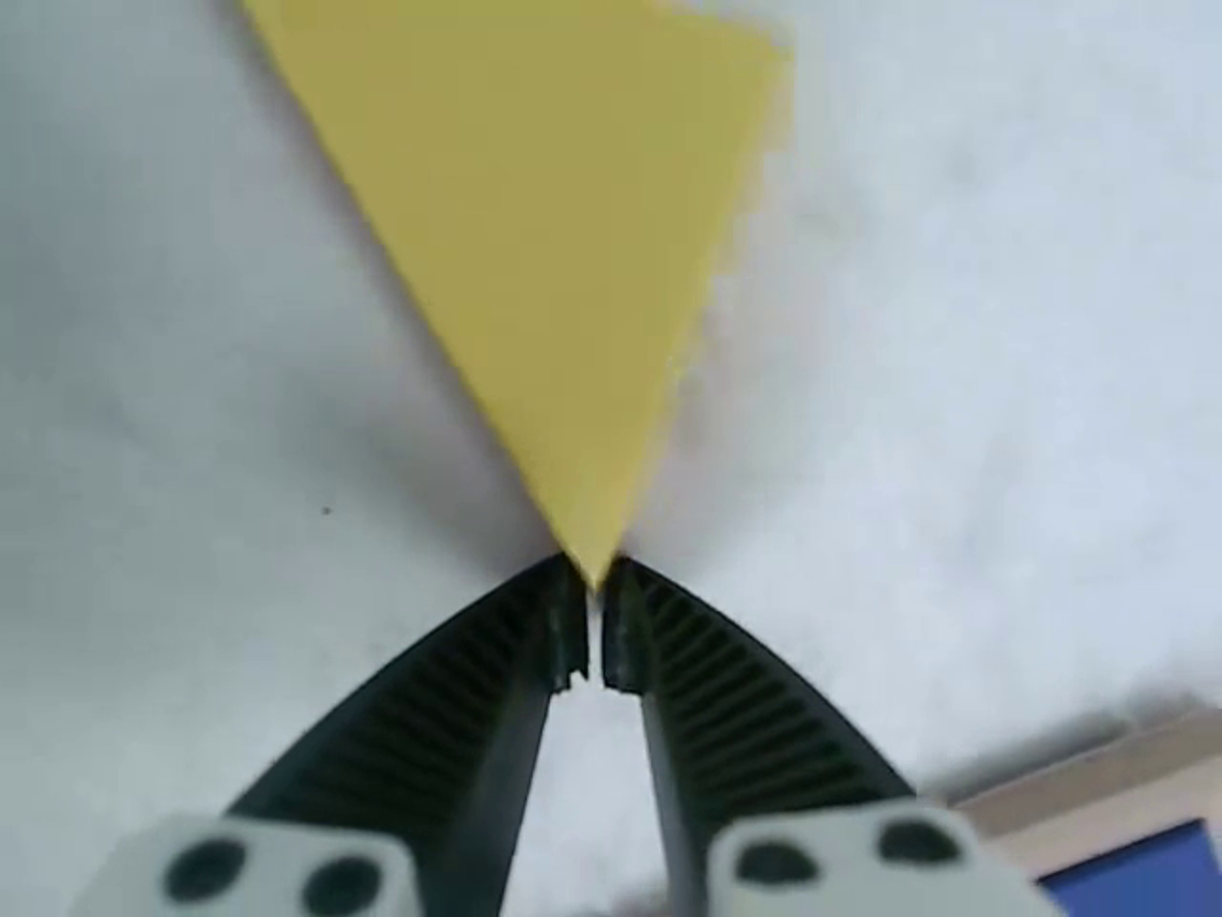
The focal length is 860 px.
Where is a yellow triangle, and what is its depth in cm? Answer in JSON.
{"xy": [545, 161], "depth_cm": 10.5}
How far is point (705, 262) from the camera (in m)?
0.11
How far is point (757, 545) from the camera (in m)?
0.12
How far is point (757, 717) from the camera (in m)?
0.09
